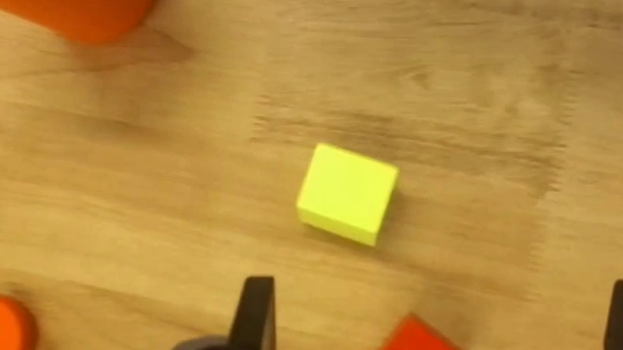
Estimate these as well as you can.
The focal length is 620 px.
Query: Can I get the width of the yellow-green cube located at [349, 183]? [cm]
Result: 3 cm
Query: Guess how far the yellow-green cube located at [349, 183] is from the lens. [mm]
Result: 246 mm
